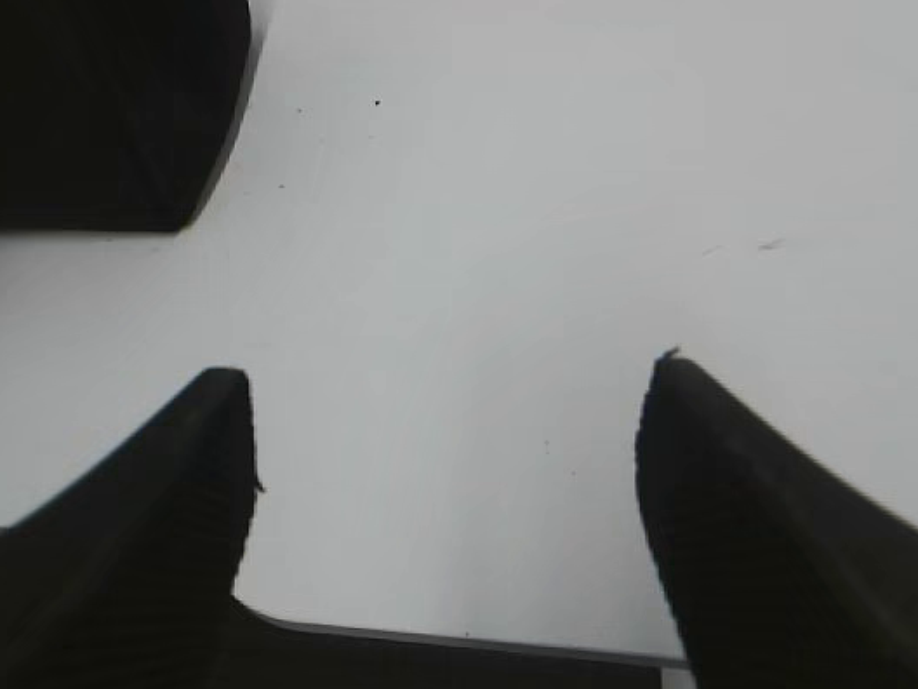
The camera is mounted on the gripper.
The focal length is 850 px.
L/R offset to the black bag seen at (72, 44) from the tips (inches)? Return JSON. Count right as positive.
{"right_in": -5.6}
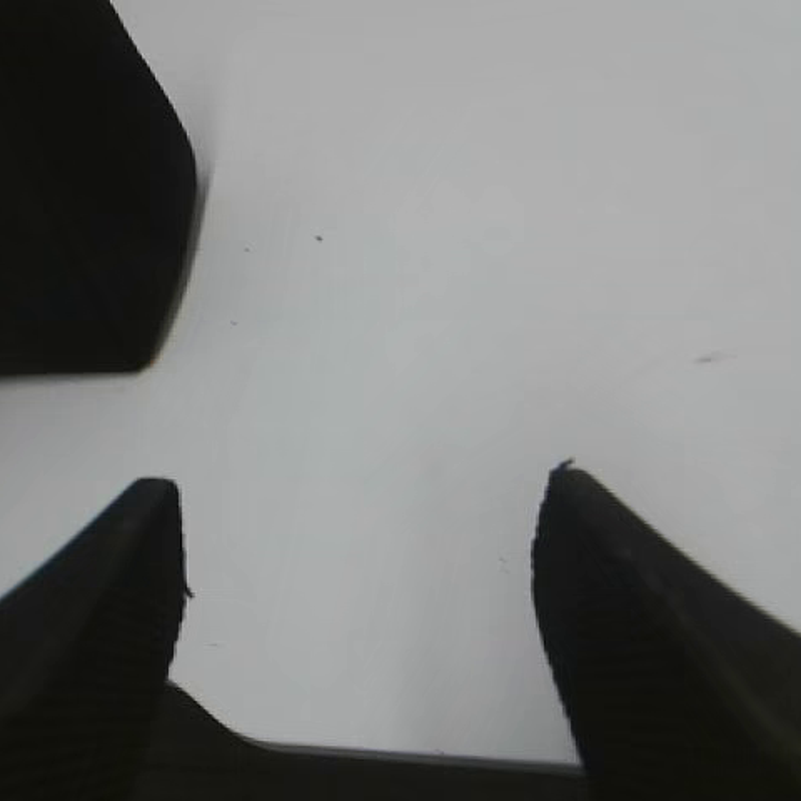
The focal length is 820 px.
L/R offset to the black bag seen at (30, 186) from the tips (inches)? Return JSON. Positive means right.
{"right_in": -5.1}
